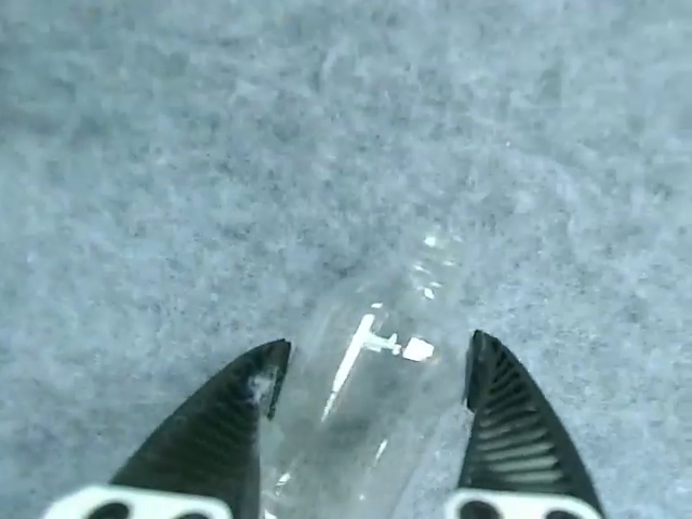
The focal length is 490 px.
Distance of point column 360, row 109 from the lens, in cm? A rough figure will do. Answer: 12 cm
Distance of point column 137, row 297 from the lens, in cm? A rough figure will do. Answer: 13 cm
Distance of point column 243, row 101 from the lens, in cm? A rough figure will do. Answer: 12 cm
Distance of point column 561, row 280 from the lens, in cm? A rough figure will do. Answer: 13 cm
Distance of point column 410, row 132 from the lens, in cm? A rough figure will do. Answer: 12 cm
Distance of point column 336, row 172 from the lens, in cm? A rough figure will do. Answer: 12 cm
